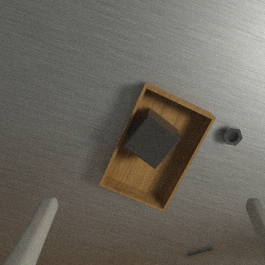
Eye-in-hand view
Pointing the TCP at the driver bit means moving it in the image down.
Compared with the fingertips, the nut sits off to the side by 77 millimetres to the right.
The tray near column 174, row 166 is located 134 millimetres from the end effector's fingertips.
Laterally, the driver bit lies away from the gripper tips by 50 millimetres to the right.
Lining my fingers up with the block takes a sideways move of 1 millimetre to the left.
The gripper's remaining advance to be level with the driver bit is 86 millimetres.
